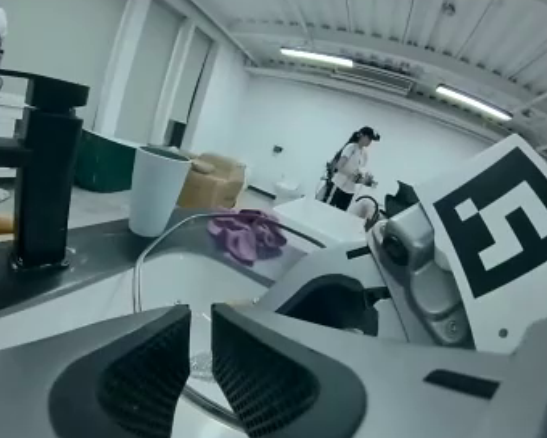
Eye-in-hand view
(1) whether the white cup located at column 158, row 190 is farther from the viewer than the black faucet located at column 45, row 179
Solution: Yes.
